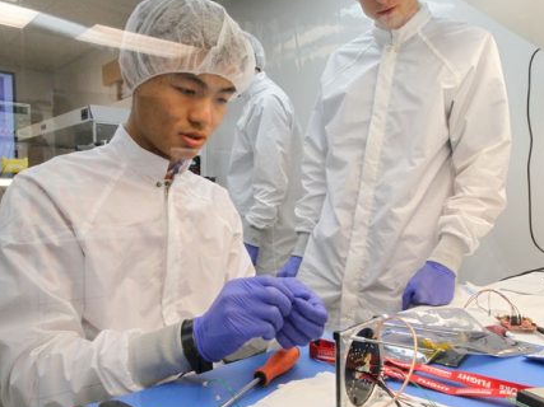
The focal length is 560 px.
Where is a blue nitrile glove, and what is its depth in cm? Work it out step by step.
Pixel: (241, 316)
Edges: (196, 346), (286, 289)
Span in pixels = √((286 - 196)² + (346 - 289)²) = 107 px
Physical span ≈ 14.6 cm
Distance = focal length × physical span / span in pixels = 560 × 14.6 / 107 = 76.4 cm
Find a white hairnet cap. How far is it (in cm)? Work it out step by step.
Pixel: (184, 41)
Edges: (122, 34), (251, 50)
Span in pixels = √((251 - 122)² + (50 - 34)²) = 130 px
Physical span ≈ 19.8 cm
Distance = focal length × physical span / span in pixels = 560 × 19.8 / 130 = 85.3 cm
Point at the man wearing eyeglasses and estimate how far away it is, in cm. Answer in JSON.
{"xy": [400, 148], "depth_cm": 132.0}
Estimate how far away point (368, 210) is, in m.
1.327
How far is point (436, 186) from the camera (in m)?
1.341
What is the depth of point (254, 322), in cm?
76.5
